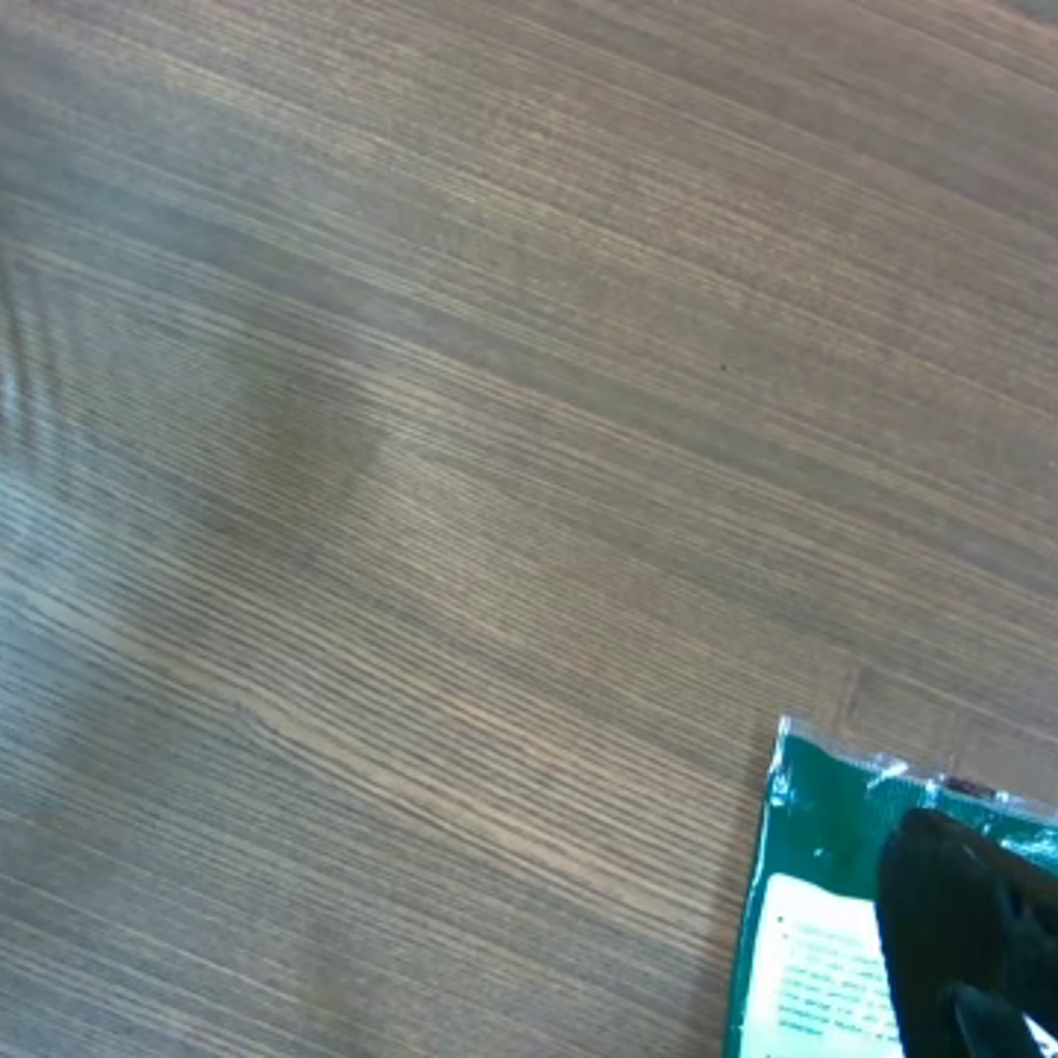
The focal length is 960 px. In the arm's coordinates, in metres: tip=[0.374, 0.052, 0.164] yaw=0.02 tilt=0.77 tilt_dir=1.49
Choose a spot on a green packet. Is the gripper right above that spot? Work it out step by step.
Green packet: pixel (812, 1009)
Spot straight below the gripper: (323, 844)
Error right in the image ≈ 0.133 m
Error up in the image ≈ -0.042 m
Image right, in the arm's axes = (cos(yaw), sin(yaw)) = (cos(0.02), sin(0.02)) = (1.000, 0.020)
Image up, in the arm's axes = (-sin(yaw), cos(yaw)) = (-0.020, 1.000)
Move = error right × image right + error up × image up = 0.133 × (1.000, 0.020) + (-0.042) × (-0.020, 1.000) = (0.134, -0.039) m
Goal = tip + move = (0.374, 0.052) + (0.134, -0.039) = (0.508, 0.013) m
Distance to move = √(0.134² + (-0.039)²) = 0.140 m
Lined up (within 0.02 m)? 0.140 ≥ 0.02, so no
